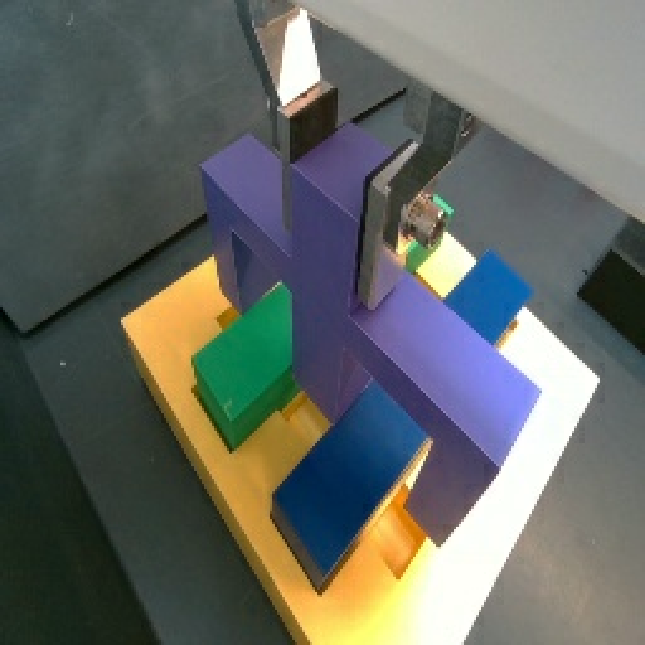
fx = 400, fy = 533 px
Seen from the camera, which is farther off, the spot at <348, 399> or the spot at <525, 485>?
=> spot at <525, 485>
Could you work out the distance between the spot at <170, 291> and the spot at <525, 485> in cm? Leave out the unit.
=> 23.9
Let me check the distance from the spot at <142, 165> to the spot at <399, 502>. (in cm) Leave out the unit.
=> 27.9
